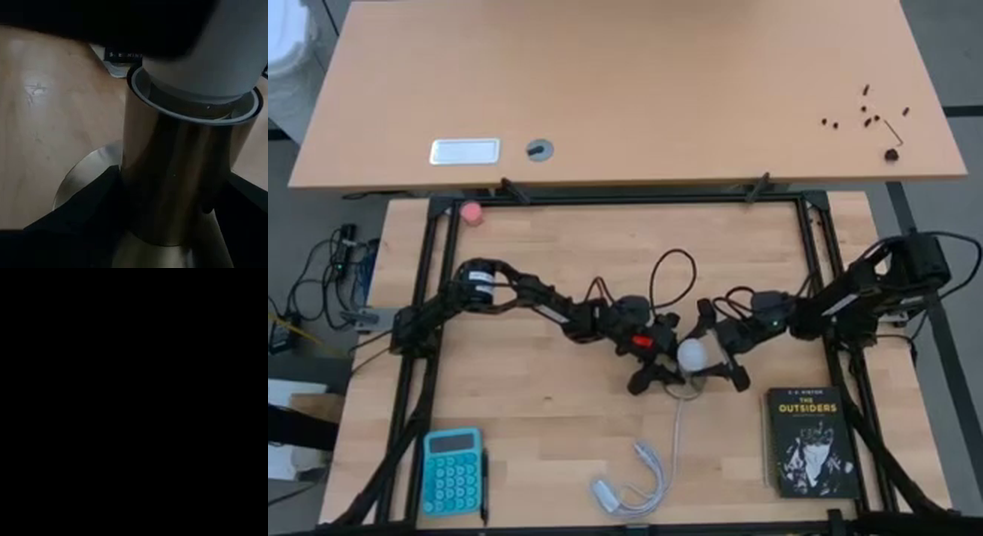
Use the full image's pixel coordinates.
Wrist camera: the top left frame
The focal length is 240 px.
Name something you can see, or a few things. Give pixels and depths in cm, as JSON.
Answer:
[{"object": "brass-coloured socket", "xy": [181, 178], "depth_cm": 7.7}]

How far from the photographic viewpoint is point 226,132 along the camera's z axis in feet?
0.222

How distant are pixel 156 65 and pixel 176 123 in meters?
0.017

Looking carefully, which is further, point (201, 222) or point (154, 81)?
point (201, 222)

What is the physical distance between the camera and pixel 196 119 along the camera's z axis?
0.065 m

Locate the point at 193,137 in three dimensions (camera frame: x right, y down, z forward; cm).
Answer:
(1.7, 0.1, 6.8)

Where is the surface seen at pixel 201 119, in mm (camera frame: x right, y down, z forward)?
(19, -4, 66)

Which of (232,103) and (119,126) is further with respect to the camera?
(119,126)

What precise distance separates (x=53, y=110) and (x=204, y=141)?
162 mm

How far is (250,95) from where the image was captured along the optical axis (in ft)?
0.239

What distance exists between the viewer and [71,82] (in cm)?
24.3

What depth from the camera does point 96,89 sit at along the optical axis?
24.1 cm

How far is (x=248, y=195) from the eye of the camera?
0.245 ft

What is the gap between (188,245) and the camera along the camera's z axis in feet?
0.336

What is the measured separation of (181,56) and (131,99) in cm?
2.2

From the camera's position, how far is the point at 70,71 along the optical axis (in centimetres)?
25.9
